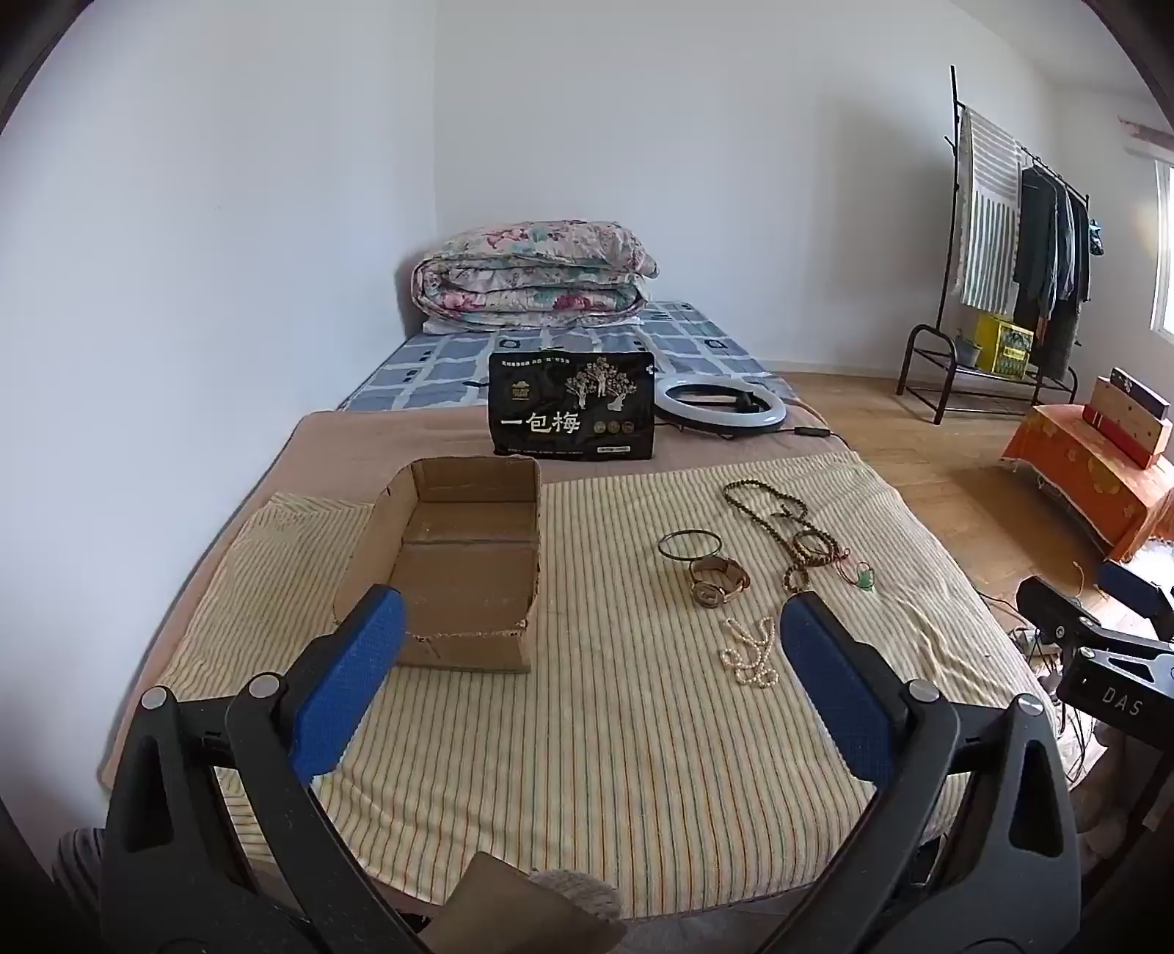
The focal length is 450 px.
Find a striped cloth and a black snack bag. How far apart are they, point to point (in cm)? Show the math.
Striped cloth: at (625, 763), depth ≈ 28.1 cm
Black snack bag: at (569, 405), depth ≈ 63.2 cm
Offset in the image plane ≈ 30.8 cm
Depth offset = 63.2 - 28.1 = 35.1 cm
Straight-line distance = √(offset in the image plane² + depth offset²) = √(30.8² + 35.1²) = 46.7 cm
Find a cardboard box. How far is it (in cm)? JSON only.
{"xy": [450, 534], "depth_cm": 49.4}
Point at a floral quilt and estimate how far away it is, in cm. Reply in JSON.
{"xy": [532, 273], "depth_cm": 125.7}
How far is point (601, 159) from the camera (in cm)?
147.7
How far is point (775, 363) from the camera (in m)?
1.964
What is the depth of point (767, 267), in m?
1.726
